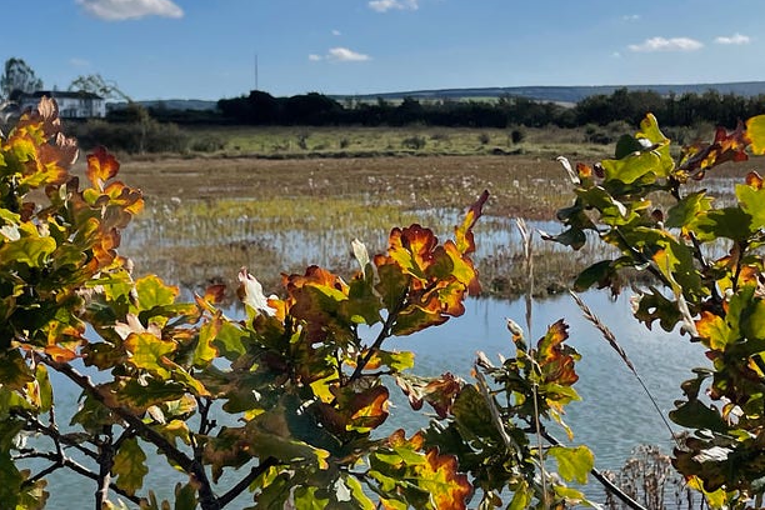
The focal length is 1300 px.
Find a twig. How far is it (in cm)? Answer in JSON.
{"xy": [530, 338], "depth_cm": 179.7}
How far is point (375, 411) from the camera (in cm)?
177.4
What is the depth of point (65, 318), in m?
1.790
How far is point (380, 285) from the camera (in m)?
1.778
